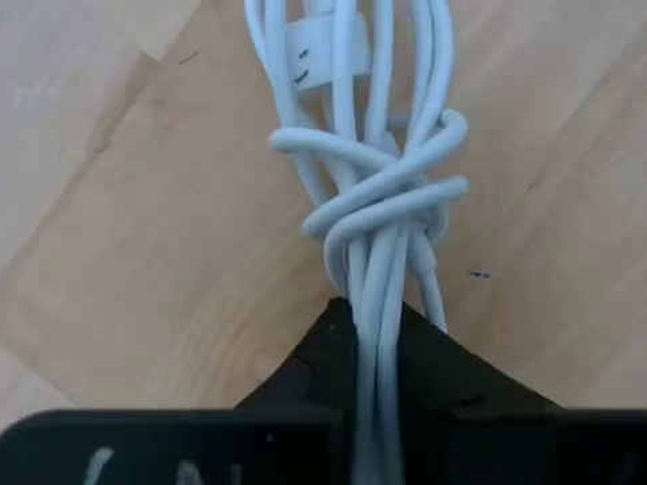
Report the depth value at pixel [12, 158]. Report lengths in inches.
4.7 inches
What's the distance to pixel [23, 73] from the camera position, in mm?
118 millimeters
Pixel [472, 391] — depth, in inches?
2.4 inches
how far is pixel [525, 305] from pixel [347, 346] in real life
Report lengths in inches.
2.4 inches
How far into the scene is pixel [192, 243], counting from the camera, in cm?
11.7 centimeters
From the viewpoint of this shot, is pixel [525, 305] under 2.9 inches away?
no
